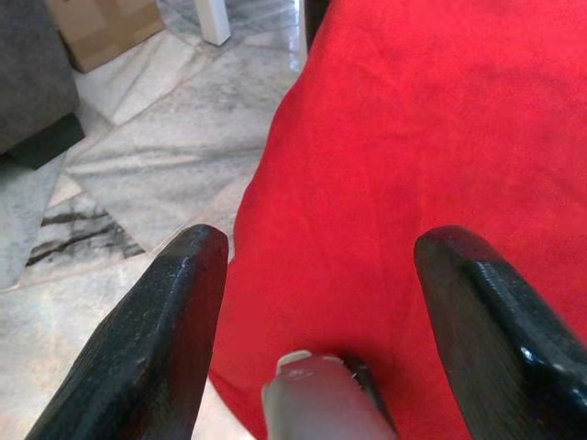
1. Compute the depth of point column 262, row 16 in camera coordinates. In cm, please. Answer in a sentence.
The distance between the lens and point column 262, row 16 is 96 cm.
2. camera-to-point column 377, row 101 minus camera-to-point column 537, row 134? In cm, please. Answer in a sentence.
Seen from the camera, point column 377, row 101 lies further off than point column 537, row 134 by about 4 cm.
3. How far off is point column 49, row 229 from whoever took this picture? In cm, please. Tell me briefly.
Point column 49, row 229 sits 68 cm from the camera.
4. How far back from the lens is point column 77, row 130? In cm, please. Answer in a sentence.
Along the camera's viewing axis, point column 77, row 130 is 76 cm out.
5. Please verify whether the lens is less than 12 cm from point column 413, row 22.
no
